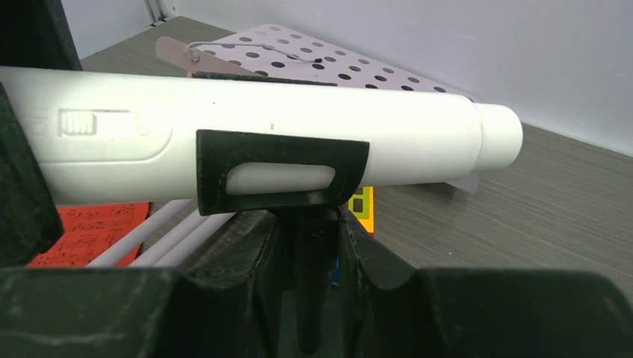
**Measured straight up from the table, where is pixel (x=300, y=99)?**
About 0.238 metres.

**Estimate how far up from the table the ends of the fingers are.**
About 0.165 metres.

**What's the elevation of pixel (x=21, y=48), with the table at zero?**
About 0.246 metres.

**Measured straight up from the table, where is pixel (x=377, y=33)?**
About 0.059 metres.

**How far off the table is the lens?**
About 0.287 metres.

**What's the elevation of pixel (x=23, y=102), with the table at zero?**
About 0.249 metres.

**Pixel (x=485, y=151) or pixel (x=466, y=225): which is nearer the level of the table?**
Pixel (x=466, y=225).

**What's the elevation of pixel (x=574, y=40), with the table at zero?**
About 0.110 metres.

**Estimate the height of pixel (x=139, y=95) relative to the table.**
About 0.245 metres.

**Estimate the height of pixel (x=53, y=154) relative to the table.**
About 0.241 metres.

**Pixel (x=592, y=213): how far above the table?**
About 0.000 metres.

